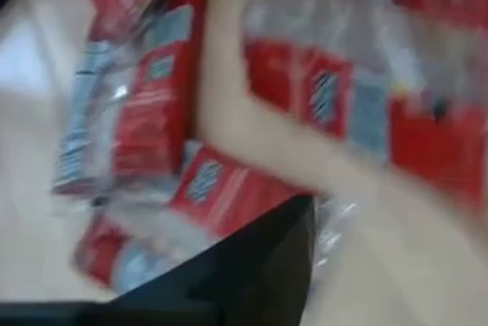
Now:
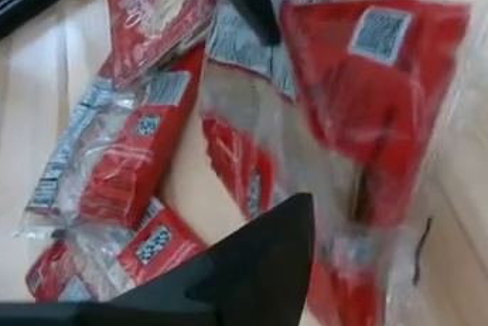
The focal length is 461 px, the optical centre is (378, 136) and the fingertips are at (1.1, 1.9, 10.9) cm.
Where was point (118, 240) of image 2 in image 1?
[161, 189]
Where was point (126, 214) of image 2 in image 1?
[164, 158]
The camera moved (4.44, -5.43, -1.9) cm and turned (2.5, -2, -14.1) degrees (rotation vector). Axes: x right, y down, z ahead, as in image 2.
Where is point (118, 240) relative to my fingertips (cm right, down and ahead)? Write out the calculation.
Same point in image 1: (161, 189)
Lens distortion: small
Corrected for the turn = (161, 189) rotated by (-2.5, 2, 14.1) degrees = (171, 156)
Parallax in y = 156 - 240 = -84 px
Pixels from centre = 156 - 136 = 20 px
Depth = (focal length * move down - pixels from centre * move ahead) / parallax = (461 * (-5.43) - 20 * (-1.9)) / (-84) = (-2503.23 - (-38)) / (-84) = -2465.23 / (-84) = 29.3 cm
Right of the camera ≈ -16.8 cm
Down from the camera ≈ 6.6 cm
From the fingertips = (right, down, depth) - fingertips = (-16.8, 6.6, 29.3) - (1.1, 1.9, 10.9) = (-17.9, 4.7, 18.4) cm
Between the fingers? no
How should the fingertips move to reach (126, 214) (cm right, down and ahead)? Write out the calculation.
Same point in image 1: (164, 158)
Lens distortion: small
Corrected for the turn = (164, 158) rotated by (-2.5, 2, 14.1) degrees = (182, 127)
Parallax in y = 127 - 214 = -87 px
Pixels from centre = 127 - 136 = -9 px
Depth = (focal length * move down - pixels from centre * move ahead) / parallax = (461 * (-5.43) - (-9) * (-1.9)) / (-87) = (-2503.23 - 17.1) / (-87) = -2520.33 / (-87) = 29.0 cm
Right of the camera = (x - centre x) * depth / focal length = (126 - 378) * 29.0 / 461 = -15.9 cm
Down from the camera = (y - centre y) * depth / focal length = (214 - 136) * 29.0 / 461 = 4.9 cm
From the fingertips = (right, down, depth) - fingertips = (-15.9, 4.9, 29.0) - (1.1, 1.9, 10.9) = (-17.0, 3.0, 18.1) cm
Between the fingers? no
